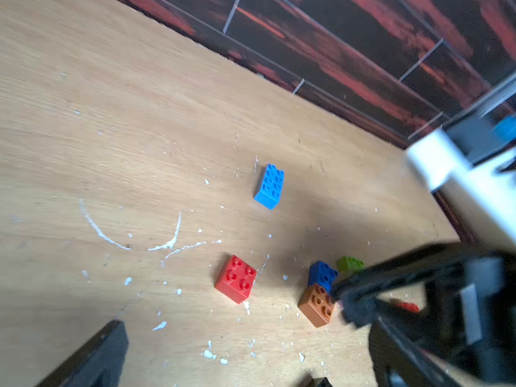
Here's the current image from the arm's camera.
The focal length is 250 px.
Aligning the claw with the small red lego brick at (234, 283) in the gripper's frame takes 0.7 cm left and 10.2 cm down.
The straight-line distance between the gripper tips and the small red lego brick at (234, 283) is 15.7 cm.
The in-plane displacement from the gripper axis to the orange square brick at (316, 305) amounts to 8.3 cm right and 14.6 cm down.
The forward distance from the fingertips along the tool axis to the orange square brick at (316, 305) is 13.2 cm.
